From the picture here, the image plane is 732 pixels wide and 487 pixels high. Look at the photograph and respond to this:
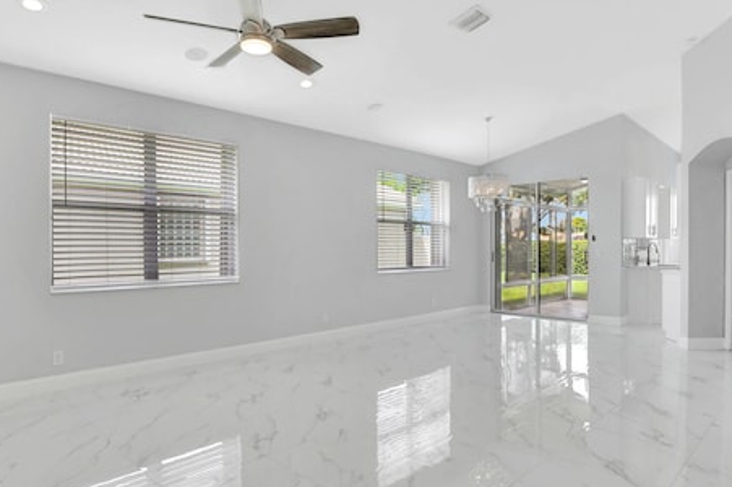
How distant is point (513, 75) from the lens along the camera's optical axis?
17.8 ft

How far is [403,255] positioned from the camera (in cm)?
750

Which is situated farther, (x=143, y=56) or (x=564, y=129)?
(x=564, y=129)

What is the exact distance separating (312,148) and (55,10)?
10.4 ft

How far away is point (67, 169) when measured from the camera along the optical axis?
4.22 m

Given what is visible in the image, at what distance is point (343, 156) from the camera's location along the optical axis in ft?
21.4

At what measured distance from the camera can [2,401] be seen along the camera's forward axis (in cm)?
365

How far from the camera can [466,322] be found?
747 cm

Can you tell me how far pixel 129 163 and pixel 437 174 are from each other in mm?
5013

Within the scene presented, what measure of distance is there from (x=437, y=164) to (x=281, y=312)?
4.03 m

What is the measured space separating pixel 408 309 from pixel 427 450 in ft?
15.5

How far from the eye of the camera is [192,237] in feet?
16.5

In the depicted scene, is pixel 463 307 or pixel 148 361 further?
pixel 463 307

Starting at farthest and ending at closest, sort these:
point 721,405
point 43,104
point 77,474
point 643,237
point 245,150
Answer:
point 643,237 → point 245,150 → point 43,104 → point 721,405 → point 77,474

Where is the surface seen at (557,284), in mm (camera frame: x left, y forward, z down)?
(-4044, 9549, 901)

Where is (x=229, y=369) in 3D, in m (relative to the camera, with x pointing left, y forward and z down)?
(1.41, 4.61, 1.31)

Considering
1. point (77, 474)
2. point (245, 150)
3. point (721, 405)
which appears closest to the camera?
point (77, 474)

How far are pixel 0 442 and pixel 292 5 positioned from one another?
3.64 metres

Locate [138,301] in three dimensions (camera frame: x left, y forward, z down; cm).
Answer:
(227, 451, 59)

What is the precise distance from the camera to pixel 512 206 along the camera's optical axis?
8.87m

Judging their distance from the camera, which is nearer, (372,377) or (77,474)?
(77,474)

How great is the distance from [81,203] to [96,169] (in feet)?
1.22

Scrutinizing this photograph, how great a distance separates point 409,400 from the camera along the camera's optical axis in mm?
3600
